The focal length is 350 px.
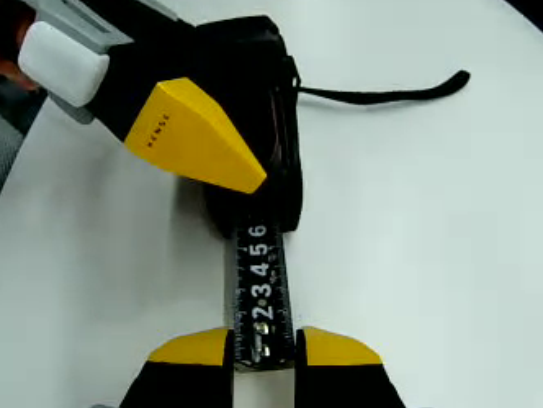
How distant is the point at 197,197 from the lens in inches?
7.71

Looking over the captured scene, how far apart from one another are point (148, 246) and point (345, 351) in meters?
0.125

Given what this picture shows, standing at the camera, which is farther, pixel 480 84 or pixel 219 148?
pixel 480 84

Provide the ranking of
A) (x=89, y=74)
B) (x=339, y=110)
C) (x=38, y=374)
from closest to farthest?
(x=89, y=74), (x=38, y=374), (x=339, y=110)

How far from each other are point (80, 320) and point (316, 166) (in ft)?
0.521

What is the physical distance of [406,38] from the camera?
0.891ft

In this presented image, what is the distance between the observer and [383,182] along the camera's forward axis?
0.191 meters

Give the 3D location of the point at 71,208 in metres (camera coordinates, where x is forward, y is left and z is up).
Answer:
(0.197, 0.128, -0.007)

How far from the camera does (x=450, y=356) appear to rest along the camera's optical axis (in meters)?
0.136

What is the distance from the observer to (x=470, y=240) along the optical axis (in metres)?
0.166

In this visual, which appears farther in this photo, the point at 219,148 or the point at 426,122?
the point at 426,122

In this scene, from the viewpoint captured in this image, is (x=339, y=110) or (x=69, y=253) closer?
(x=69, y=253)

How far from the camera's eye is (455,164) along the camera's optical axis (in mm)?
193

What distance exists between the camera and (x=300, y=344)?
0.103 meters

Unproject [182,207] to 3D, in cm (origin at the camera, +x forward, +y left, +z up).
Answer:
(19.3, 5.1, -0.3)

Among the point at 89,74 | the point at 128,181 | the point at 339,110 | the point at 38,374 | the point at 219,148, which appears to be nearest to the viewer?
the point at 89,74

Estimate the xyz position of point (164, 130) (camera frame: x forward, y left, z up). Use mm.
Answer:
(111, 36, 24)

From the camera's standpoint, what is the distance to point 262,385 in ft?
0.453

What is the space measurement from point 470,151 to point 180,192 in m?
0.185

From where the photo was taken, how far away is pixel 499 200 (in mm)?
176

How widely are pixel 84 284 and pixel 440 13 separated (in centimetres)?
39.9

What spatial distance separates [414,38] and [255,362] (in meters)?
0.293
